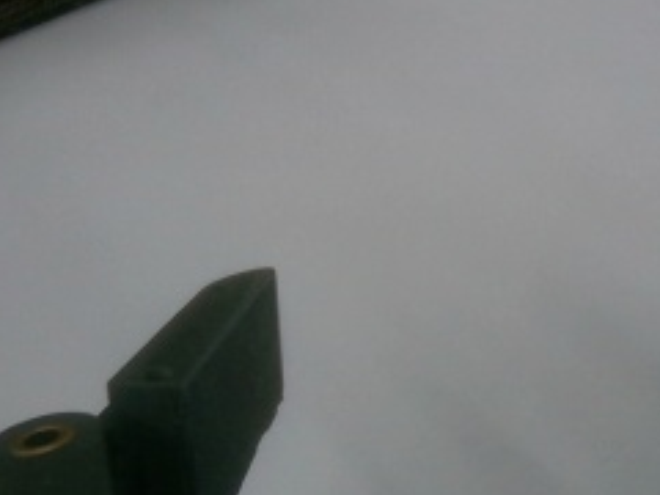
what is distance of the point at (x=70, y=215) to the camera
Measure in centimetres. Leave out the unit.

27.8

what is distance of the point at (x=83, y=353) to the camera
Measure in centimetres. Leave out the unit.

23.1

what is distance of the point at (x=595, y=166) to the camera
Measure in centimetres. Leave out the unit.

25.4

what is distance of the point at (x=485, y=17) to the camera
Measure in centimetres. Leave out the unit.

34.0

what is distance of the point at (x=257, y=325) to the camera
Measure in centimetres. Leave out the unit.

9.1

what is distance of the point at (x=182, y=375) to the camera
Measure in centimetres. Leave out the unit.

7.0

